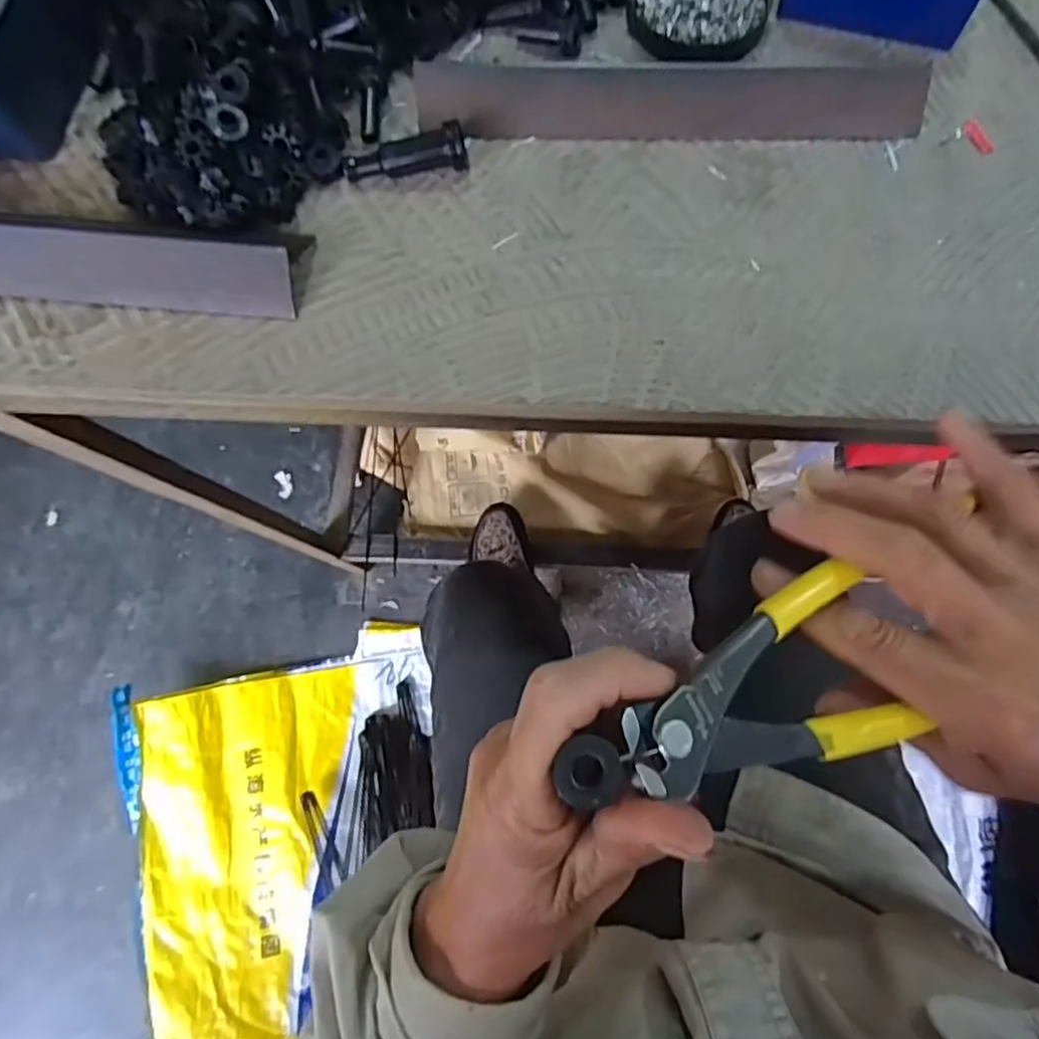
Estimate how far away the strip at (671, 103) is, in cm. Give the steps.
Endpoints: (414, 100), (927, 103)
Physical span ≈ 28.3 cm
Apparent span = √((927 − 414)² + (103 − 100)²) = 513 px
Focal length ≈ 660 px
Distance from the camera = focal length × physical span ÷ apparent span = 660 × 28.3 ÷ 513 = 36.4 cm
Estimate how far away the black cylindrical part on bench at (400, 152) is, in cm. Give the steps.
Endpoints: (341, 165), (467, 144)
Physical span ≈ 6.9 cm
Apparent span = √((467 − 341)² + (165 − 144)²) = 128 px
Distance from the camera = focal length × physical span ÷ apparent span = 660 × 6.9 ÷ 128 = 35.6 cm
